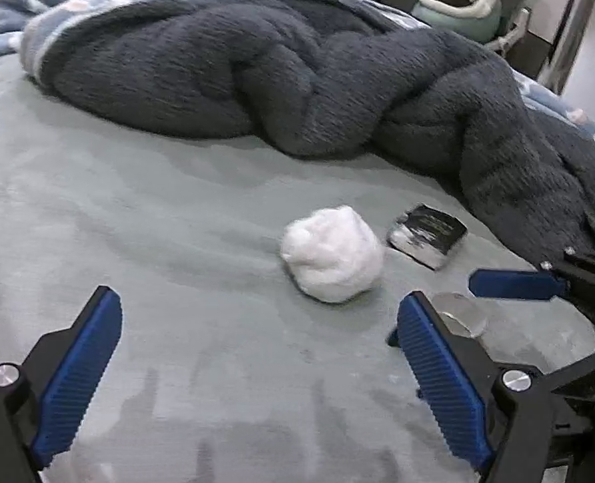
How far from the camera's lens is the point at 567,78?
72.23 inches

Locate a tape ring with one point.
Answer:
[461,314]

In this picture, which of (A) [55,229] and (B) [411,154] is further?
(B) [411,154]

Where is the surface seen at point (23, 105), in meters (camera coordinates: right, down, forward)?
(-0.299, -0.141, 0.357)

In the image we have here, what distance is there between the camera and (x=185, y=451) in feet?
0.597

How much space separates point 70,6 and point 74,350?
1.360ft

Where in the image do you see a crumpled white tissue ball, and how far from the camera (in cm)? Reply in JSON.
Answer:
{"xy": [333, 253], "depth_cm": 25.6}

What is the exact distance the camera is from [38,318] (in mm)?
221

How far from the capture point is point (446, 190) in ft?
1.521

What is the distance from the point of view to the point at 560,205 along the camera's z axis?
1.230 feet

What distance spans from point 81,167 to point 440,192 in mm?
379

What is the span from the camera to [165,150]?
14.04 inches

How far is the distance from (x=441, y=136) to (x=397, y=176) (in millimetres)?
70

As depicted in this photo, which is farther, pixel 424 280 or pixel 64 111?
pixel 64 111

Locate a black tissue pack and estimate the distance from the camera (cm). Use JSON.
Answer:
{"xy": [428, 234], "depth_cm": 33.6}

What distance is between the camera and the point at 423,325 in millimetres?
104

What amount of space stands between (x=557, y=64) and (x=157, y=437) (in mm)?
2307

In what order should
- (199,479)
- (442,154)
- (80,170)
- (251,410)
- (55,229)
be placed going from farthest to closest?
(442,154) > (80,170) > (55,229) > (251,410) > (199,479)

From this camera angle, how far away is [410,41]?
39.7cm

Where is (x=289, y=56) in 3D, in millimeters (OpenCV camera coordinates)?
(-5, -178, 369)
